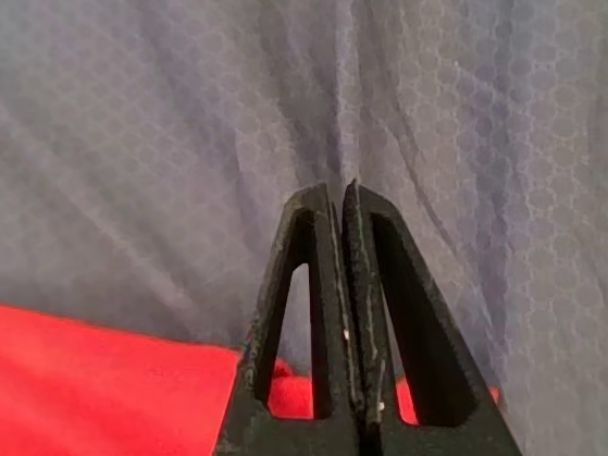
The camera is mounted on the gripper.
Input: Tell me the distance between the camera and the spot at pixel (372, 49). Answer in cm.
Output: 22.8 centimetres
Input: Find the distance between the spot at pixel (537, 294) and the spot at pixel (280, 188). Answer in cm.
Output: 8.6 centimetres
Input: Give me the range from the camera to the spot at pixel (280, 188). Answer in cm.
Output: 22.9 centimetres
Input: Along the viewing direction, how far away is the spot at pixel (534, 418)? Answer in cm.
Output: 20.6 centimetres
Input: Depth to the spot at pixel (493, 236), please. Answer in cm.
Output: 21.4 centimetres
Input: What distance separates the spot at pixel (587, 320) from the camera? Answer in cm.
Output: 20.4 centimetres
Input: Assess if the spot at pixel (537, 294) is at a larger distance from the camera than the spot at pixel (216, 151). Yes or no?
Output: no
